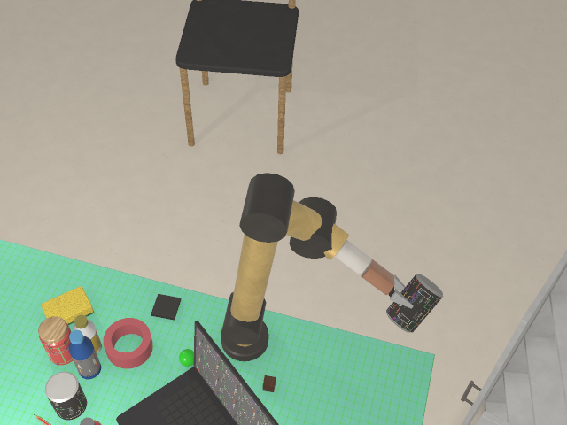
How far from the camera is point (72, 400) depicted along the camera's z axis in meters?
1.638

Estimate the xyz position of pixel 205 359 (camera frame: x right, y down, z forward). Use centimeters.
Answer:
(-17.8, 33.6, 167.8)

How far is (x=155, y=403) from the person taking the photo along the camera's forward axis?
67.85 inches

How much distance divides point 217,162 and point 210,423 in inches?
60.33

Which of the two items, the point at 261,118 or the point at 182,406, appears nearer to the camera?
the point at 182,406

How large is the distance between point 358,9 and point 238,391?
2.596 m

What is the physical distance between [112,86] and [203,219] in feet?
2.877

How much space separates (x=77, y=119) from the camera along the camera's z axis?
3189mm

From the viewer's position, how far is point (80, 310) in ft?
6.047

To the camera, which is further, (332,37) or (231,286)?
(332,37)

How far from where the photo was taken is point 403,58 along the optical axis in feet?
11.429

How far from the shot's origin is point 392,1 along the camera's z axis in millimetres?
3754

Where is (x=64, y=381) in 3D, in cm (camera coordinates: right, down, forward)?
(-49.4, 38.0, 164.7)

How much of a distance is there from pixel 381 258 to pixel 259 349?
109.0cm

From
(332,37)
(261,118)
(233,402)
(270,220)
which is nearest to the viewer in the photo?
(270,220)

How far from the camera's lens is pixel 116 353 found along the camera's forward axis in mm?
1759

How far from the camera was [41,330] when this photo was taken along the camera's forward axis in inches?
67.08
